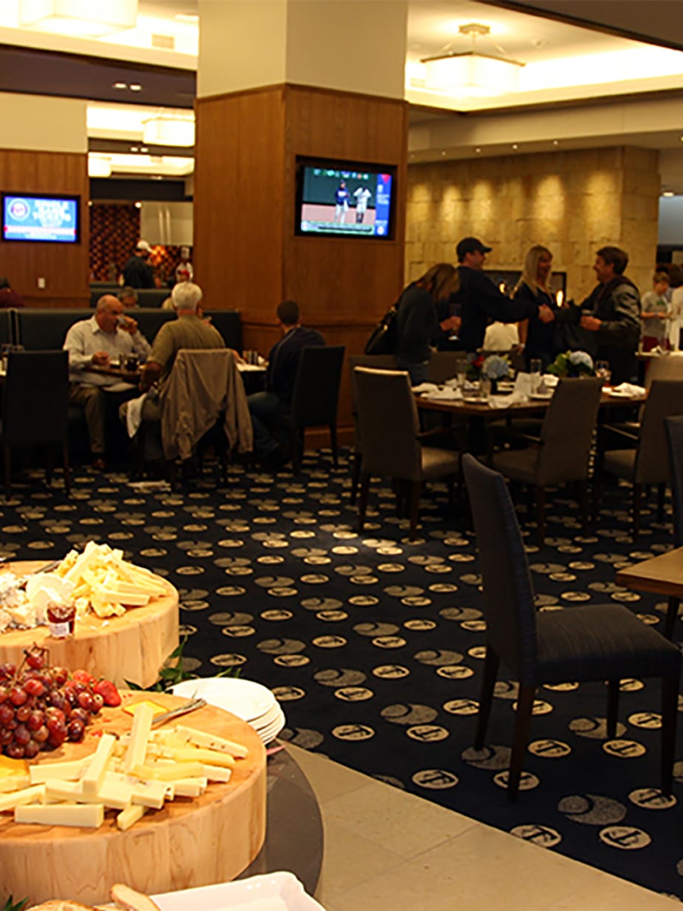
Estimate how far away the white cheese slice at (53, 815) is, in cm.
143.5
